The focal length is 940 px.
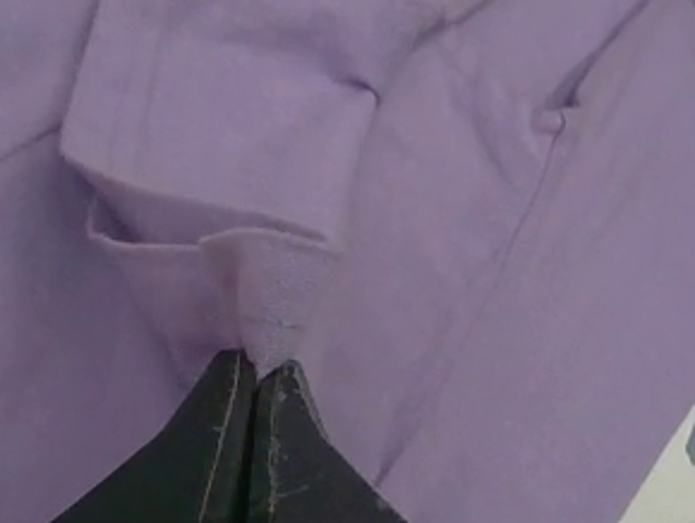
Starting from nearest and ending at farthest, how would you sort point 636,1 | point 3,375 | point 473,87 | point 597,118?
point 3,375 → point 473,87 → point 597,118 → point 636,1

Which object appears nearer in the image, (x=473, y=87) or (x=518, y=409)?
(x=518, y=409)

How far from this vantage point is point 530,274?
0.286 meters

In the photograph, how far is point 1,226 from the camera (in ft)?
0.715

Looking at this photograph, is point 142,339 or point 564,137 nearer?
point 142,339

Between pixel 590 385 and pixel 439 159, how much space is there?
8.1 centimetres

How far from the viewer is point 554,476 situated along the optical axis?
0.271 m

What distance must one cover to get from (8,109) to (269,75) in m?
0.070

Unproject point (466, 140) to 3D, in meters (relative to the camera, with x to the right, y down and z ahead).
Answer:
(0.037, -0.038, 0.291)

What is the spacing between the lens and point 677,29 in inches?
13.75

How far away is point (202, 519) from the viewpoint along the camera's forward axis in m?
0.084

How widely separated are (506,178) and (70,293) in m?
0.140

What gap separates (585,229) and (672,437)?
0.228ft

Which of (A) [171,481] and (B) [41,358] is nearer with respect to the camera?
(A) [171,481]

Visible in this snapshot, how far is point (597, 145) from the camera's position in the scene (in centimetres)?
31.5

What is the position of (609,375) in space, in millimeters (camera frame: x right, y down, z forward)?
(80, 34, 289)

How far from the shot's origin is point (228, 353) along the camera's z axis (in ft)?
0.465

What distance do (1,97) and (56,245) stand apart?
4.0 centimetres

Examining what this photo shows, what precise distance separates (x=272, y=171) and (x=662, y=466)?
15.2cm

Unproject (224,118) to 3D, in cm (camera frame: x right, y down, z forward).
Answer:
(-3.2, -3.7, 24.1)

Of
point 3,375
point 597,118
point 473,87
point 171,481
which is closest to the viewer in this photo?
point 171,481

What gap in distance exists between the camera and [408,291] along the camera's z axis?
0.877 feet

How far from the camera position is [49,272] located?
221mm
